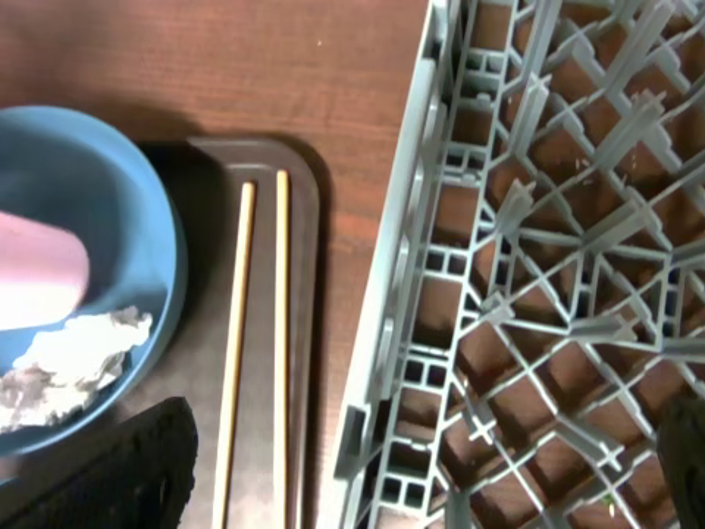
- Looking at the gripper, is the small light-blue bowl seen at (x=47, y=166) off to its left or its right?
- left
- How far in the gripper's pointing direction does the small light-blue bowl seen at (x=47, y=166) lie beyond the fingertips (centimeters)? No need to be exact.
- 24cm
